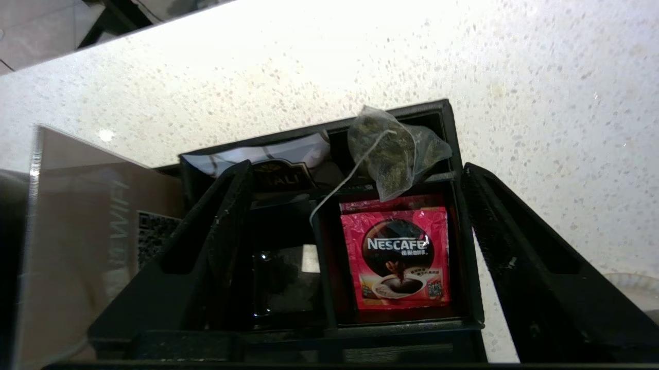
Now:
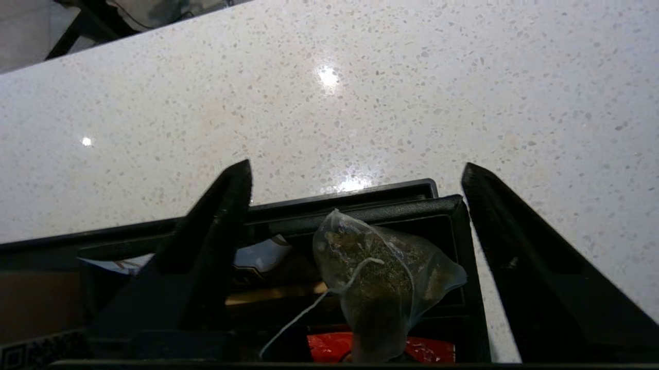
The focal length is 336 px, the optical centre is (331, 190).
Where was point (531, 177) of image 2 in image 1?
[513, 117]
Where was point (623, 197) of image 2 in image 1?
[586, 131]
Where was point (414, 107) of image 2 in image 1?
[418, 66]
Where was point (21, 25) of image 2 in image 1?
[48, 24]
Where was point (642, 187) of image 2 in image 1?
[601, 123]
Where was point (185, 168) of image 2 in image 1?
[233, 119]
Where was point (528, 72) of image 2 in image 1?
[511, 34]
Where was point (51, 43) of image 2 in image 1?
[78, 39]
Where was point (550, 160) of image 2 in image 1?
[528, 104]
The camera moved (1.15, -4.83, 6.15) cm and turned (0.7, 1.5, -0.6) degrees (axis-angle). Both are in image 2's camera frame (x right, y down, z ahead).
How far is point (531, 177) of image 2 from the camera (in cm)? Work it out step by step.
In image 1: (513, 117)
Lens distortion: small
Corrected for the turn = (513, 117) rotated by (-0.7, -1.5, 0.6) degrees = (502, 124)
Disparity in y = 124 - 177 = -53 px
Pixels from centre = 124 - 190 = -66 px
Depth = (focal length * move down - pixels from centre * move ahead) / disparity = (336 * (-4.83) - (-66) * 6.15) / (-53) = (-1622.88 - (-405.9)) / (-53) = -1216.98 / (-53) = 23.0 cm
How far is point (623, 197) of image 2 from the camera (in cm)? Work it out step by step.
In image 1: (586, 131)
Lens distortion: small
Corrected for the turn = (586, 131) rotated by (-0.7, -1.5, 0.6) degrees = (572, 139)
Disparity in y = 139 - 197 = -58 px
Pixels from centre = 139 - 190 = -51 px
Depth = (focal length * move down - pixels from centre * move ahead) / disparity = (336 * (-4.83) - (-51) * 6.15) / (-58) = (-1622.88 - (-313.65)) / (-58) = -1309.23 / (-58) = 22.6 cm
